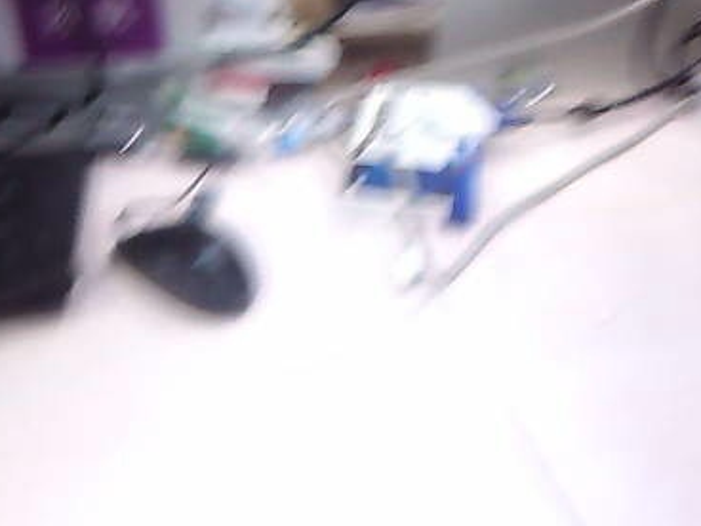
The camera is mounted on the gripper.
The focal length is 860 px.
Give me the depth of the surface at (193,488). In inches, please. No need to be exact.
Approximately 17 in
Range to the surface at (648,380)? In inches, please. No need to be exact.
Approximately 20 in
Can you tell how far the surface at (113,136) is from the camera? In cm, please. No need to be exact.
Approximately 70 cm
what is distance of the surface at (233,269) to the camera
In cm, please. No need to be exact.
Approximately 54 cm
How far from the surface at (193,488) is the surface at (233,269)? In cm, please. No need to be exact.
Approximately 15 cm
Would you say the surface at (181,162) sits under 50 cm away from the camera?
No
